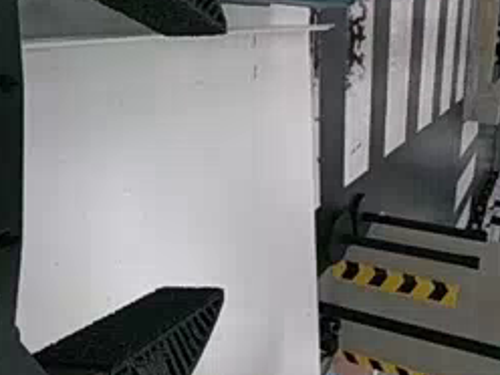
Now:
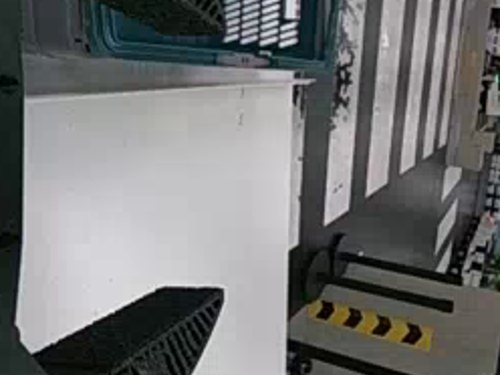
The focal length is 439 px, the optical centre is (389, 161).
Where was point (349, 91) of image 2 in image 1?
[363, 47]
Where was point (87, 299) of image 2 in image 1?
[97, 283]
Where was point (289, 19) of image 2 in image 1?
out of view
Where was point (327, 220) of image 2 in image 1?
[347, 181]
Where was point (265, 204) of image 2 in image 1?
[286, 167]
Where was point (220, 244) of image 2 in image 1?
[241, 214]
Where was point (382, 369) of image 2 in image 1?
[411, 327]
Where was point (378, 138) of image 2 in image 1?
[394, 95]
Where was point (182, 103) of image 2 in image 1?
[185, 55]
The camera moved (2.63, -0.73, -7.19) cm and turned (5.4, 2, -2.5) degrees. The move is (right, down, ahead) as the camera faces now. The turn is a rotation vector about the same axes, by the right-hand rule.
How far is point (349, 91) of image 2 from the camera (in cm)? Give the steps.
Match in image 1: (363, 47)
Lens distortion: small
With the camera's turn undone = (363, 47) rotated by (-5.4, -2, 2.5) degrees = (352, 89)
Disparity in x = 352 - 349 = 3 px, too small to triangulate
Estimated depth ~ 286.5 cm
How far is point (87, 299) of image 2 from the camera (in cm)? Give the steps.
Match in image 1: (97, 283)
Lens distortion: small
With the camera's turn undone = (97, 283) rotated by (-5.4, -2, 2.5) degrees = (59, 318)
Disparity in x = 59 - 87 = -28 px
Pixels from centre = 59 - 389 = -330 px
Depth = (focal length * move right - pixels from centre * move ahead) / disparity = (439 * 2.63 - (-330) * (-7.19)) / (-28) = (1154.57 - 2372.7) / (-28) = -1218.13 / (-28) = 43.5 cm
